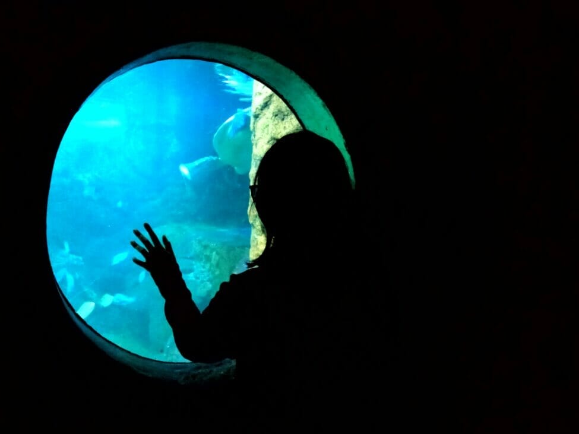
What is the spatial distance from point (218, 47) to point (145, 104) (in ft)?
103

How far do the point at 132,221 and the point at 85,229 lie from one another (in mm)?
3074

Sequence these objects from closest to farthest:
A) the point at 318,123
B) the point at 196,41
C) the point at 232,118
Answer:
the point at 196,41
the point at 318,123
the point at 232,118

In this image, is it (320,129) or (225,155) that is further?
(225,155)

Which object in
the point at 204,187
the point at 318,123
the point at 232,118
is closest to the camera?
the point at 318,123

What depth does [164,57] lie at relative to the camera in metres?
1.96

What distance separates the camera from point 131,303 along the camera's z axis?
19.8 meters

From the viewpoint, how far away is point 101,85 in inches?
66.8

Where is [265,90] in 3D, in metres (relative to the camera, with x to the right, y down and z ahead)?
(-0.52, -2.68, 7.70)

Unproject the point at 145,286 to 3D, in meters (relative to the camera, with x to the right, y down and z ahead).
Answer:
(-8.02, 3.86, 20.29)

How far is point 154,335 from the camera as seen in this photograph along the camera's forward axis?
716 inches

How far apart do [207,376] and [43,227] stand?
1092 millimetres

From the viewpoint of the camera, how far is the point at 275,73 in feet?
6.53

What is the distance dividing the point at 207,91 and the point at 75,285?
54.5 ft

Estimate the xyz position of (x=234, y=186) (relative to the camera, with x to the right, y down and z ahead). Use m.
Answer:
(-2.82, -1.55, 18.56)

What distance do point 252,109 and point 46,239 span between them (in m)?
7.38

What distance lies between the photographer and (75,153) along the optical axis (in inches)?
1111

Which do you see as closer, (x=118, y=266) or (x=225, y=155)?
(x=225, y=155)

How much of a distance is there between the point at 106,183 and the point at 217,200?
13.6 metres

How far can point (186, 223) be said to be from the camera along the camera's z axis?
1994 centimetres

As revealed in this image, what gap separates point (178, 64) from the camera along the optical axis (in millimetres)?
26317

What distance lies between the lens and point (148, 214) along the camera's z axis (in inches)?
949

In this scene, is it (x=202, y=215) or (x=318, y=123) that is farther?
(x=202, y=215)
